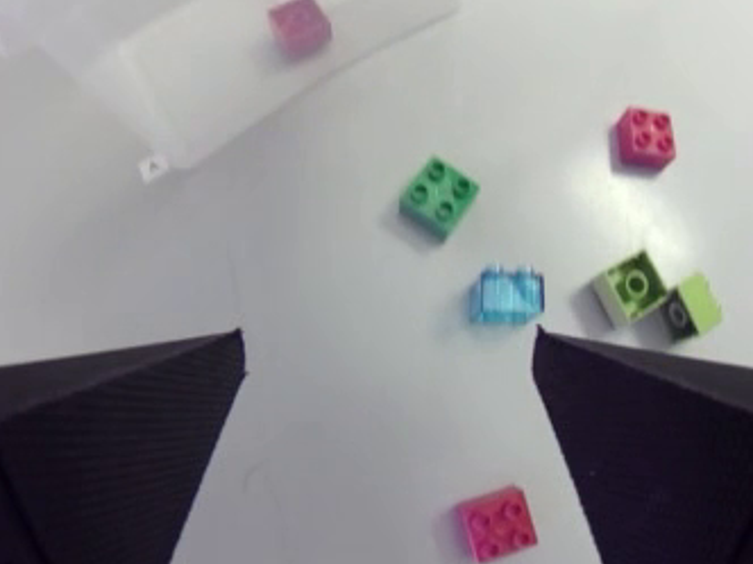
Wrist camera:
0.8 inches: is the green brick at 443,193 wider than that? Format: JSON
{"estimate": true}

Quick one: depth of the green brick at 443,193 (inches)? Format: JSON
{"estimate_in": 10.6}

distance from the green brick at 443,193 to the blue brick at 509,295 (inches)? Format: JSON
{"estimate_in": 2.6}

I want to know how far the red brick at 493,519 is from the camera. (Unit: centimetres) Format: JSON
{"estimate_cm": 20.8}

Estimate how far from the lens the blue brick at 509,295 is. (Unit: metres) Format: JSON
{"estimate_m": 0.239}

